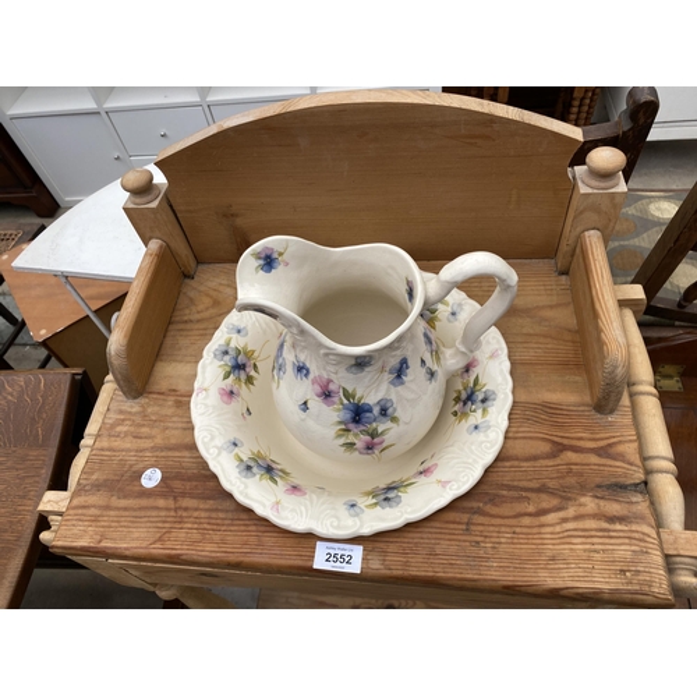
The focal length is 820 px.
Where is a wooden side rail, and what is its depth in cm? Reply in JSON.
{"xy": [598, 324], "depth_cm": 89.4}
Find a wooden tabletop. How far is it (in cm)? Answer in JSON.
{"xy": [449, 554], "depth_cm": 84.8}
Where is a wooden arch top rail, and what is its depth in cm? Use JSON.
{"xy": [374, 174], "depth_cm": 96.8}
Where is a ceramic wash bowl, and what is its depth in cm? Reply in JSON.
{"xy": [358, 480], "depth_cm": 91.2}
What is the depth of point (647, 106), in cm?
111.2
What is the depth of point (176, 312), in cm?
106.9
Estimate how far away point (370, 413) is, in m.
0.84
